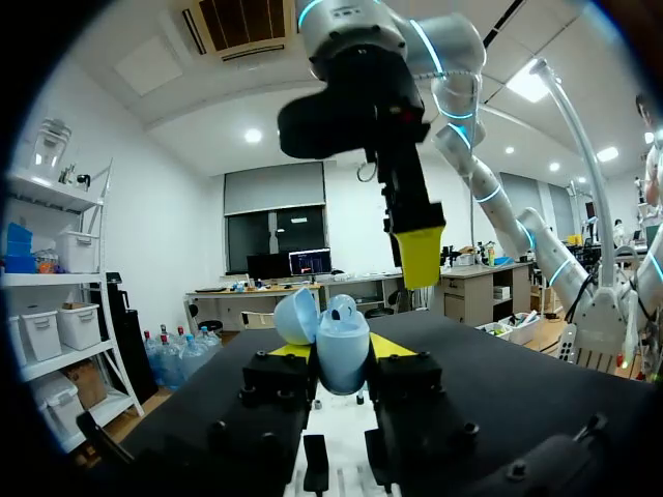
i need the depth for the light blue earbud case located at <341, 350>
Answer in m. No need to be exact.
The light blue earbud case located at <341, 350> sits about 0.09 meters away.
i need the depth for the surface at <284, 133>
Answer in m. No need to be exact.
The surface at <284, 133> sits about 0.14 meters away.
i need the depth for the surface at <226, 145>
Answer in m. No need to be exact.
The surface at <226, 145> sits about 2.12 meters away.
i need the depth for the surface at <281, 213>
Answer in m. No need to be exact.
The surface at <281, 213> sits about 3.13 meters away.
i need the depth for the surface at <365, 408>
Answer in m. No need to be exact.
The surface at <365, 408> sits about 0.24 meters away.
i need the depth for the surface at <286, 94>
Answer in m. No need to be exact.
The surface at <286, 94> sits about 1.51 meters away.
